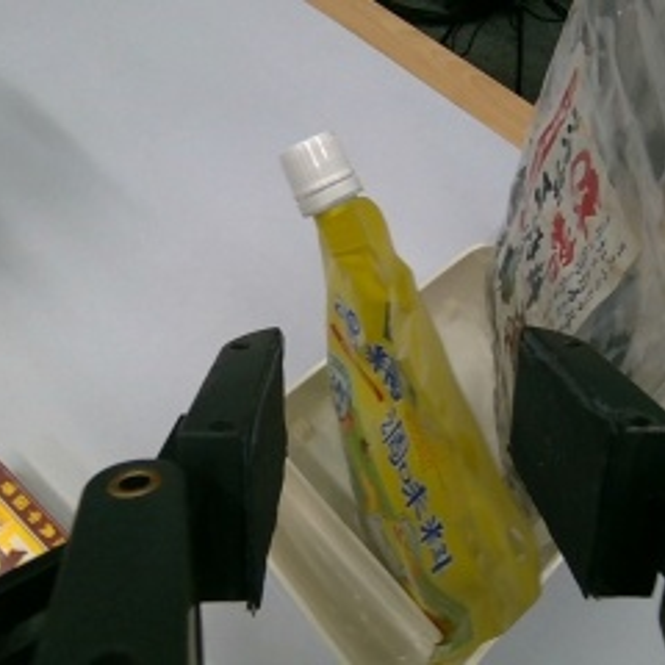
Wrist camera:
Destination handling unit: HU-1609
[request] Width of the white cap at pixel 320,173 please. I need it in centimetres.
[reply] 1.9 centimetres
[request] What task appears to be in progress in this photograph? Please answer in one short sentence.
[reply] A gripper appears to be picking up or placing a yellow pouch at a cream-coloured tray.
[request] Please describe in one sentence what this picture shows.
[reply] A yellow pouch with a white cap rests in a cream-coloured tray on a pale table, beside a clear plastic bag with a printed label and between two black gripper fingers.
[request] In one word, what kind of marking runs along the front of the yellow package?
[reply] Writing
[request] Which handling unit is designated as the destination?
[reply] HU-1609
